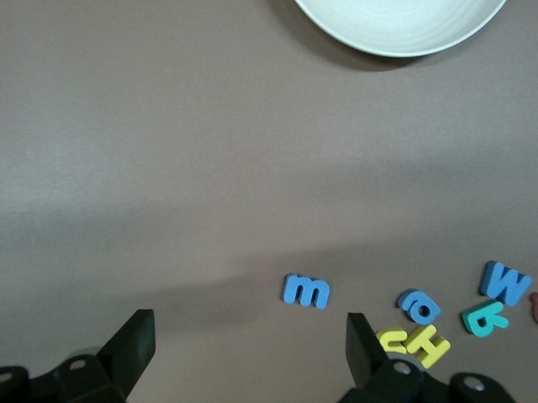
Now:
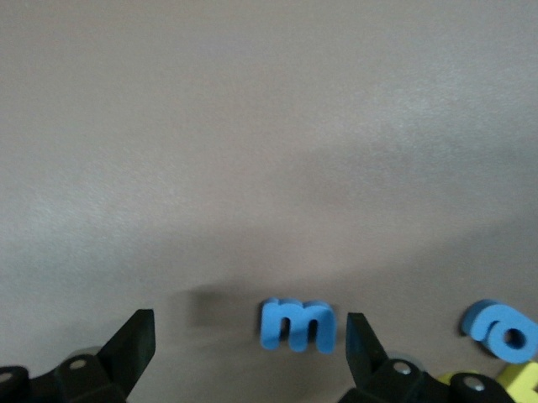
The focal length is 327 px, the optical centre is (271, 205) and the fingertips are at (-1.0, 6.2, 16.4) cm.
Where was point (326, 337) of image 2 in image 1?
[322, 299]
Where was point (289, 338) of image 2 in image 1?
[301, 297]
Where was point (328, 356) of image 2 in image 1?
[321, 311]
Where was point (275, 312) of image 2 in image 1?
[294, 281]
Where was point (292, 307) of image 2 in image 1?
[305, 280]
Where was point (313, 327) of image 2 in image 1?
[316, 293]
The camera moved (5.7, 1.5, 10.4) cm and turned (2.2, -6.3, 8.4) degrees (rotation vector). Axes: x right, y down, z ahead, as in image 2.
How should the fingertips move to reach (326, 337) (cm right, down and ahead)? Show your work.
Match in image 1: (322, 299)
Lens distortion: small
With the camera's turn undone = (322, 299) rotated by (-2.2, 6.3, -8.4) degrees = (375, 304)
Parallax in x = 375 - 326 = 49 px
Pixels from centre = 375 - 271 = 104 px
Depth = (focal length * move right - pixels from centre * move ahead) / parallax = (327 * 5.7 - 104 * 10.4) / 49 = (1863.9 - 1081.6) / 49 = 782.3 / 49 = 16.0 cm
Right of the camera = (x - centre x) * depth / focal length = (326 - 271) * 16.0 / 327 = 2.7 cm
Down from the camera = (y - centre y) * depth / focal length = (337 - 205) * 16.0 / 327 = 6.5 cm
Offset = (right, down, depth) - fingertips = (2.7, 6.5, 16.0) - (-1.0, 6.2, 16.4) = (3.7, 0.3, -0.4) cm
If I closed now, would that point be between the fingertips? maybe
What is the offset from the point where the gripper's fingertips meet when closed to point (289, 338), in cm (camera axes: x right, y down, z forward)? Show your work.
Match in image 1: (301, 297)
Lens distortion: small
With the camera's turn undone = (301, 297) rotated by (-2.2, 6.3, -8.4) degrees = (353, 304)
Parallax in x = 353 - 289 = 64 px
Pixels from centre = 353 - 271 = 82 px
Depth = (focal length * move right - pixels from centre * move ahead) / parallax = (327 * 5.7 - 82 * 10.4) / 64 = (1863.9 - 852.8) / 64 = 1011.1 / 64 = 15.8 cm
Right of the camera = (x - centre x) * depth / focal length = (289 - 271) * 15.8 / 327 = 0.9 cm
Down from the camera = (y - centre y) * depth / focal length = (338 - 205) * 15.8 / 327 = 6.4 cm
Offset = (right, down, depth) - fingertips = (0.9, 6.4, 15.8) - (-1.0, 6.2, 16.4) = (1.9, 0.2, -0.6) cm
If I closed now, would that point be between the fingertips? yes
